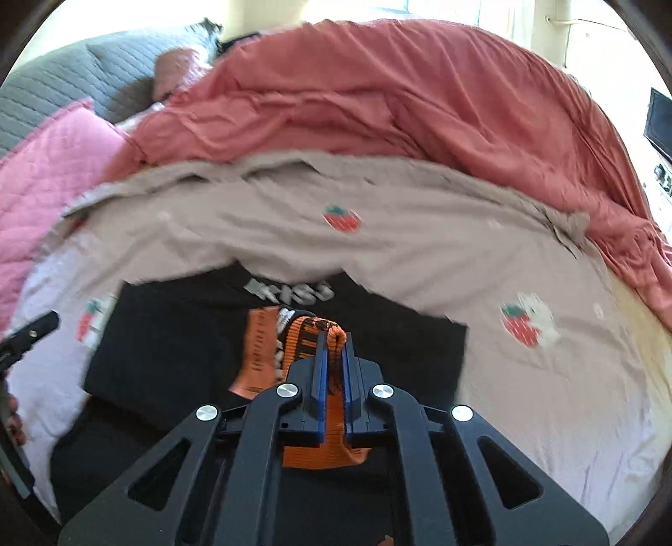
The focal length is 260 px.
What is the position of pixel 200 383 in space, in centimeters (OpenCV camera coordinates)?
(-11.6, 9.3, 19.0)

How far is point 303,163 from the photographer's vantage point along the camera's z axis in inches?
17.24

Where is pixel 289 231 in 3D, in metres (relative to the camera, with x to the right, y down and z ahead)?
(-0.059, -0.061, 0.341)

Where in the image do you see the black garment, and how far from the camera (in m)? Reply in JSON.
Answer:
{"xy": [176, 336], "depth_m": 0.217}

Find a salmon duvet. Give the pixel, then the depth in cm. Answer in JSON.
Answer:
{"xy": [399, 105], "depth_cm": 43.0}

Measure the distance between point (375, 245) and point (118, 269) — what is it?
386 mm

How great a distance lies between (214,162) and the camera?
0.443 meters

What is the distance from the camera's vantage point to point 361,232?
1.140 feet

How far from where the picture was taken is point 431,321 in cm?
25.3

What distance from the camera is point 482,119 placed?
42.9 centimetres

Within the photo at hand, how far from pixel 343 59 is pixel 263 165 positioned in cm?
27.8

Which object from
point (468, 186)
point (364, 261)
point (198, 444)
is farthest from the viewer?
point (468, 186)

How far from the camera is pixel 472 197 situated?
413 mm

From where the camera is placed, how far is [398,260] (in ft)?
1.058

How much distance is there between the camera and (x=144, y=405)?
0.536 feet

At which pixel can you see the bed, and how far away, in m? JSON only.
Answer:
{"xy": [420, 234], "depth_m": 0.354}

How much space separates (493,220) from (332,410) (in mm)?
446

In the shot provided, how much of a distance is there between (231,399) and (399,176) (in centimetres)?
43.4

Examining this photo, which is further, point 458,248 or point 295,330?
point 458,248
